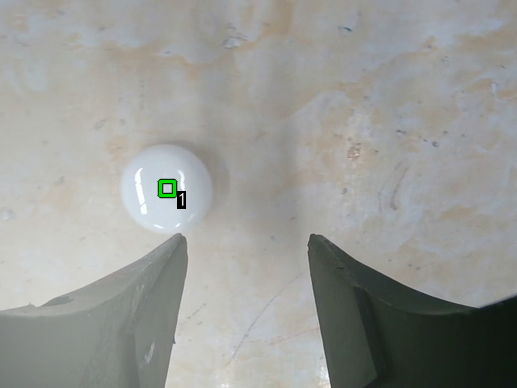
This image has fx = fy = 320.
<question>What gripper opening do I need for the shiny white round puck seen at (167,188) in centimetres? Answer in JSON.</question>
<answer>{"result_cm": 4.9}</answer>
